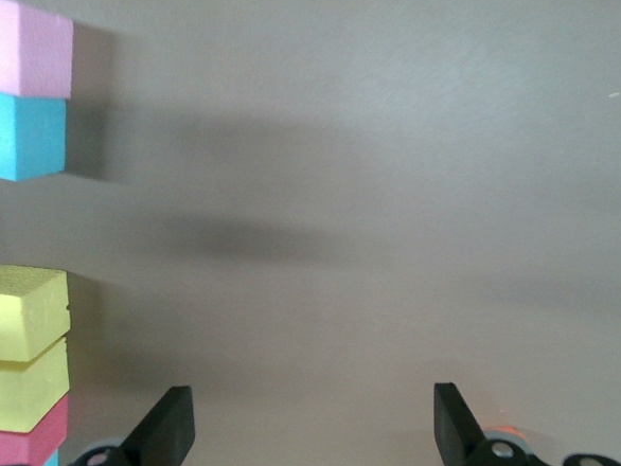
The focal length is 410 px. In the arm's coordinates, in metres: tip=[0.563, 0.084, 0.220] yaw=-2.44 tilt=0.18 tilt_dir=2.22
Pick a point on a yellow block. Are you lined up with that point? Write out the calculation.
Yellow block: pixel (32, 386)
Where the gripper would land: (329, 233)
Error right in the image ≈ -0.267 m
Error up in the image ≈ -0.122 m
Image right, in the arm's axes = (cos(yaw), sin(yaw)) = (cos(-2.44), sin(-2.44)) = (-0.764, -0.645)
Image up, in the arm's axes = (-sin(yaw), cos(yaw)) = (0.645, -0.764)
Move = error right × image right + error up × image up = -0.267 × (-0.764, -0.645) + (-0.122) × (0.645, -0.764) = (0.125, 0.265) m
Target = tip + move = (0.563, 0.084) + (0.125, 0.265) = (0.688, 0.349) m
Length of the move = √(0.125² + 0.265²) = 0.293 m
Lined up (within 0.02 m)? 0.293 ≥ 0.02, so no
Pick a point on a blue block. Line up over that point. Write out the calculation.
Blue block: pixel (32, 122)
Where the gripper would land: (329, 233)
Error right in the image ≈ -0.219 m
Error up in the image ≈ 0.104 m
Image right, in the arm's axes = (cos(yaw), sin(yaw)) = (cos(-2.44), sin(-2.44)) = (-0.764, -0.645)
Image up, in the arm's axes = (-sin(yaw), cos(yaw)) = (0.645, -0.764)
Move = error right × image right + error up × image up = -0.219 × (-0.764, -0.645) + 0.104 × (0.645, -0.764) = (0.234, 0.062) m
Target = tip + move = (0.563, 0.084) + (0.234, 0.062) = (0.797, 0.146) m
Length of the move = √(0.234² + 0.062²) = 0.242 m
Lined up already (within 0.02 m)? 0.242 ≥ 0.02, so no
